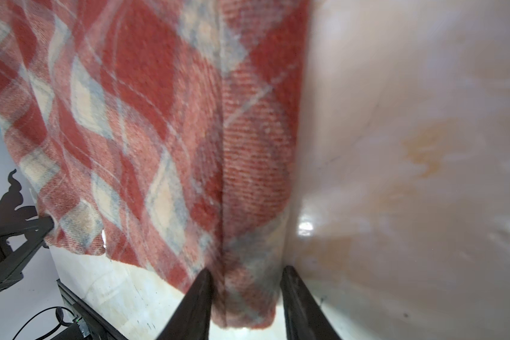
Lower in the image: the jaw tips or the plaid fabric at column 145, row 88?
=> the jaw tips
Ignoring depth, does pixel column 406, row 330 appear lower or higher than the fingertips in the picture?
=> lower
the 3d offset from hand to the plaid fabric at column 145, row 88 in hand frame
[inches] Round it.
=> left: 2 inches, up: 3 inches, forward: 2 inches
